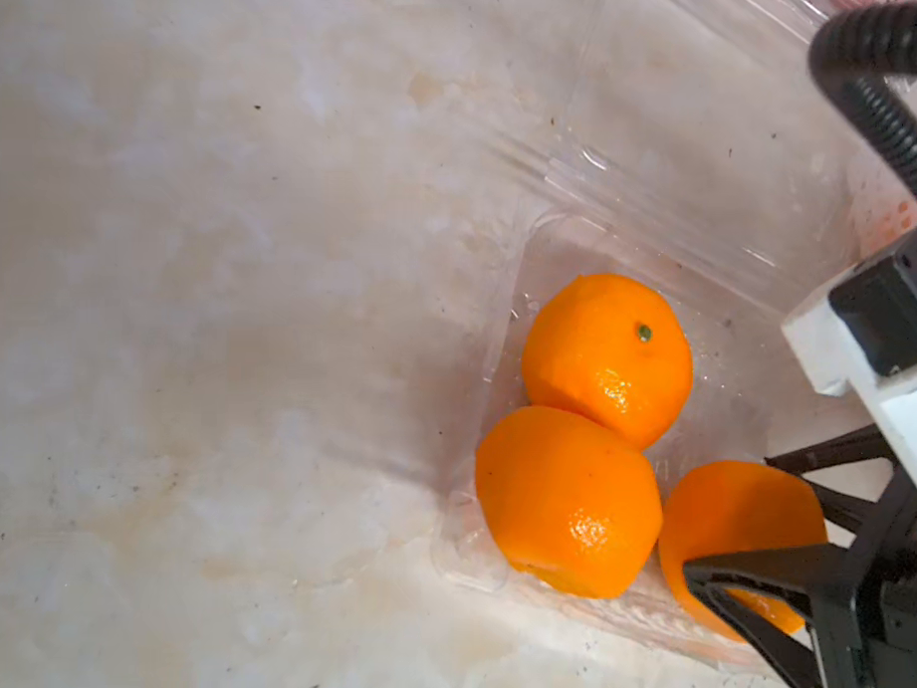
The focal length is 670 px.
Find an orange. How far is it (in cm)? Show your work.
Position in the image: (606, 350)
Edges: (536, 320), (690, 388)
Span in the image = √((690 − 536)² + (388 − 320)²) = 168 px
True span ≈ 7.1 cm
Distance = focal length × true span ÷ span in the image = 670 × 7.1 ÷ 168 = 28.3 cm
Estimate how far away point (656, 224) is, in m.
0.373
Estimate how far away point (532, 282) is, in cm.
32.3
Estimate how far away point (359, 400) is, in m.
0.268
